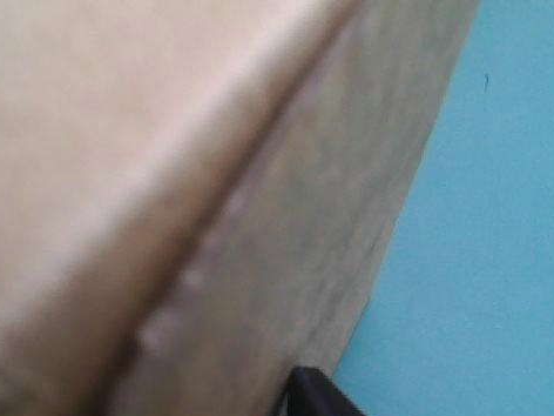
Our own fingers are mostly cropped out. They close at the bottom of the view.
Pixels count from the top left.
1. From the fingertips, how far forward (along the gripper axis) is the teal-green cover at pixel (486, 235) (mm)? Roughly is fine.
approx. 110 mm
2. State whether the teal-green cover at pixel (486, 235) appears left or right of the gripper.
right
